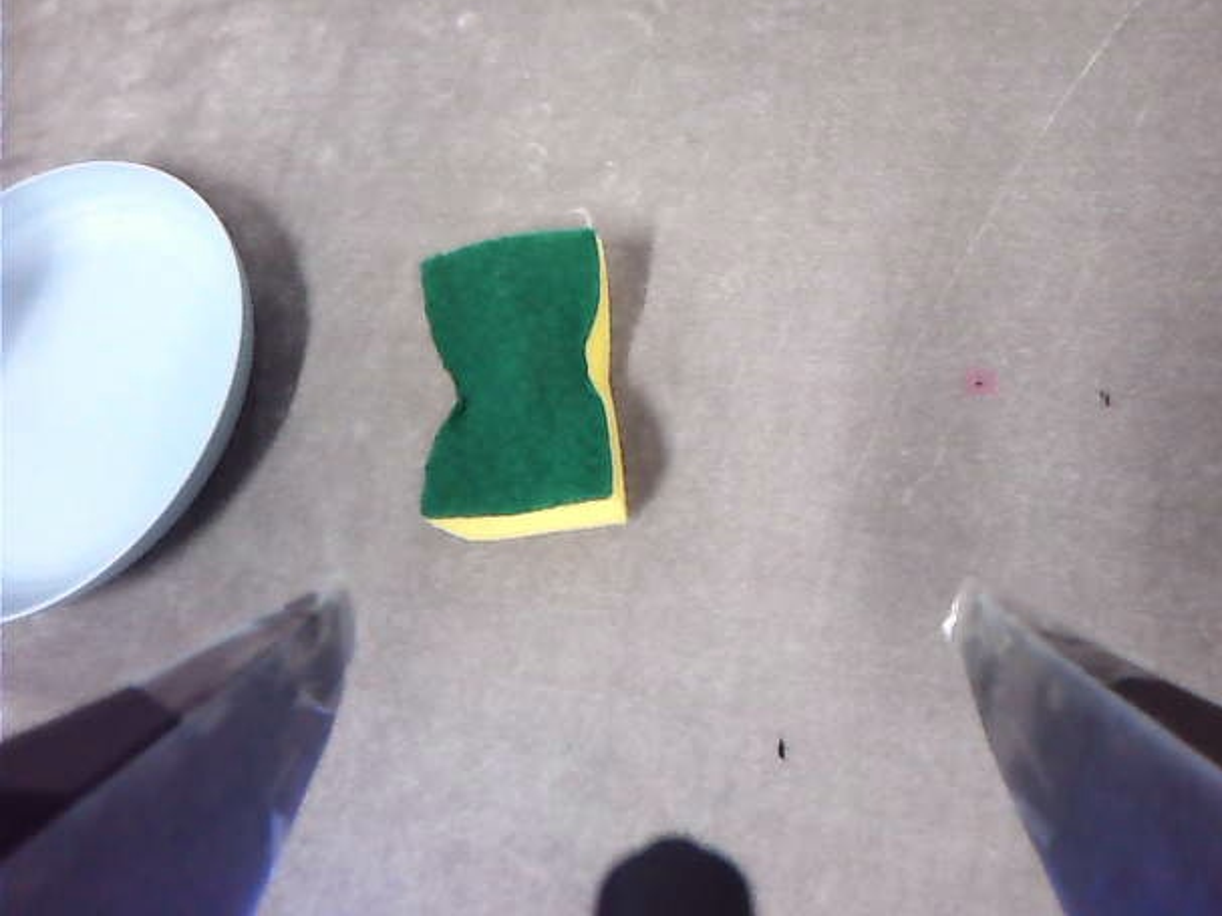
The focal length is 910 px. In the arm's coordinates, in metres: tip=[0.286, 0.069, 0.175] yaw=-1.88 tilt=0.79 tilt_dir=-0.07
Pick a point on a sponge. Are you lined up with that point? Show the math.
Sponge: at (526, 458)
Going straight down, the gripper lands at: (777, 712)
Error right in the picture: about -0.074 m
Error up in the picture: about 0.076 m
Picture right, in the arm's axes = (cos(yaw), sin(yaw)) = (cos(-1.88), sin(-1.88)) = (-0.304, -0.953)
Picture up, in the arm's axes = (-sin(yaw), cos(yaw)) = (0.953, -0.304)
Move = error right * picture right + error up * picture up = -0.074 * (-0.304, -0.953) + 0.076 * (0.953, -0.304) = (0.095, 0.047) m
New position = tip + move = (0.286, 0.069) + (0.095, 0.047) = (0.381, 0.116) m
Length of the move = sqrt(0.095^2 + 0.047^2) = 0.106 m
Lined up (within 0.02 m)? 0.106 >= 0.02, so no
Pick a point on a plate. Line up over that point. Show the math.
Plate: at (127, 302)
Going straight down, the gripper lands at: (777, 712)
Error right in the picture: about -0.269 m
Error up in the picture: about 0.171 m
Picture right, in the arm's axes = (cos(yaw), sin(yaw)) = (cos(-1.88), sin(-1.88)) = (-0.304, -0.953)
Picture up, in the arm's axes = (-sin(yaw), cos(yaw)) = (0.953, -0.304)
Move = error right * picture right + error up * picture up = -0.269 * (-0.304, -0.953) + 0.171 * (0.953, -0.304) = (0.245, 0.204) m
New position = tip + move = (0.286, 0.069) + (0.245, 0.204) = (0.531, 0.273) m
Length of the move = sqrt(0.245^2 + 0.204^2) = 0.319 m
Lined up to begin with (within 0.02 m)? 0.319 >= 0.02, so no
